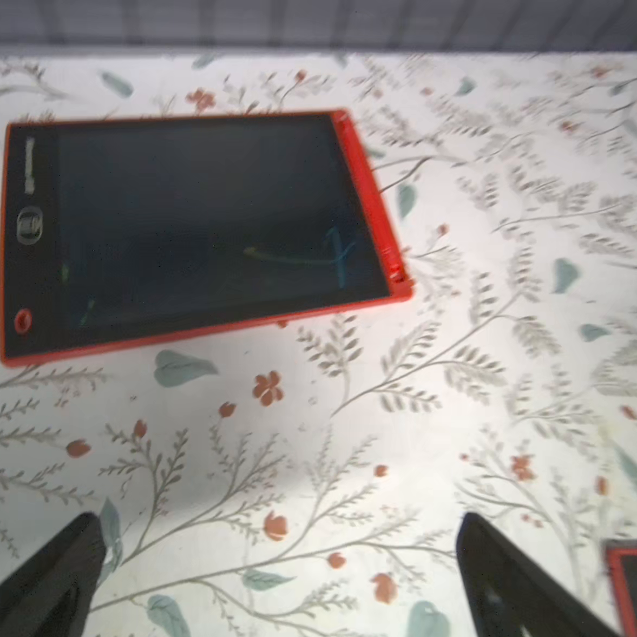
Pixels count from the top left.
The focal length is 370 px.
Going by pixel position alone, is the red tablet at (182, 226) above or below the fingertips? The red tablet at (182, 226) appears above the fingertips in the picture.
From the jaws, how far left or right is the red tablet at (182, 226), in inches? 2.2 in to the left, approximately.
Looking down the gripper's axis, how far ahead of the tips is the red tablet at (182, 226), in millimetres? Approx. 152 mm.
